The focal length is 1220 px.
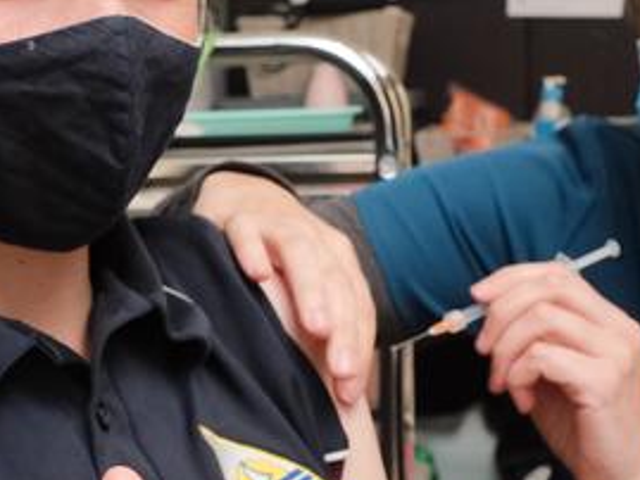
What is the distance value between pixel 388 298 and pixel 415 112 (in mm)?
1479

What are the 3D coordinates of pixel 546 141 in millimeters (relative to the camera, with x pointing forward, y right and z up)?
(1497, 279, 122)

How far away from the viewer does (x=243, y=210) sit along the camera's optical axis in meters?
1.11

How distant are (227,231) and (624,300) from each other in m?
0.54

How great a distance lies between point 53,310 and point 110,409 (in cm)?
10

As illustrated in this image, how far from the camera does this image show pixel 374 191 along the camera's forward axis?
1.41 m

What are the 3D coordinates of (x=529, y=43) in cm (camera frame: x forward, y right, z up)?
(286, 50, 46)

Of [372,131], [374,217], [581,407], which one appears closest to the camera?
[581,407]

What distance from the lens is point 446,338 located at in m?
2.36

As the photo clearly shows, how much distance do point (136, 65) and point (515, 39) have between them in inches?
87.6

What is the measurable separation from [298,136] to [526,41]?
45.8 inches

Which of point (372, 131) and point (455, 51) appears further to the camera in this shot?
point (455, 51)

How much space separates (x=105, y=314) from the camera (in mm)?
831

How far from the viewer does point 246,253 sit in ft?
3.26

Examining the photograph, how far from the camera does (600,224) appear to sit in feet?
4.56

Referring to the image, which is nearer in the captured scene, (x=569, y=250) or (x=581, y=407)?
(x=581, y=407)

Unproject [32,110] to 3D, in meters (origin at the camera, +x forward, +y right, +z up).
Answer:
(0.73, -0.17, 0.08)

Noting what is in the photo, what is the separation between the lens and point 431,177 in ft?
4.66

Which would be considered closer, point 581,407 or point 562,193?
point 581,407

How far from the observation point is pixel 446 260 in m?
1.38

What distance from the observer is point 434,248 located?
1.37 metres

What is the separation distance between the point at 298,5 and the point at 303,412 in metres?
2.04

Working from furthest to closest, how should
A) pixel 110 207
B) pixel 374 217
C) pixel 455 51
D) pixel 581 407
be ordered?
pixel 455 51
pixel 374 217
pixel 581 407
pixel 110 207
